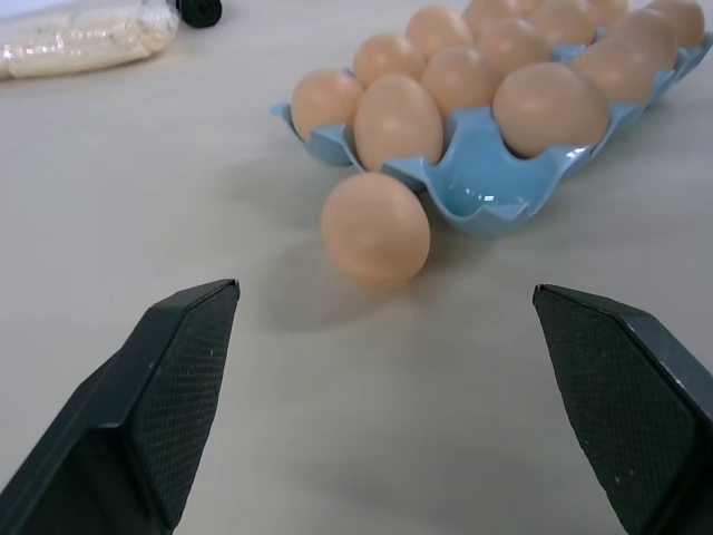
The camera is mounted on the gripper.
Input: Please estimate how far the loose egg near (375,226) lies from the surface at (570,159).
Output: 8.5cm
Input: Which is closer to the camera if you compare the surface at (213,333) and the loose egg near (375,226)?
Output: the surface at (213,333)
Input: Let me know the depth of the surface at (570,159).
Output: 17.3cm
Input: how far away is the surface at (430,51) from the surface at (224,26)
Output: 31.1cm
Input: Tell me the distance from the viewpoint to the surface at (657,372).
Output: 6.3cm
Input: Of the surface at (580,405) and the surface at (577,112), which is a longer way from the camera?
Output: the surface at (577,112)
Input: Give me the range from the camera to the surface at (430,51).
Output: 25.0cm
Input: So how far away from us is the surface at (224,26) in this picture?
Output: 46.3cm
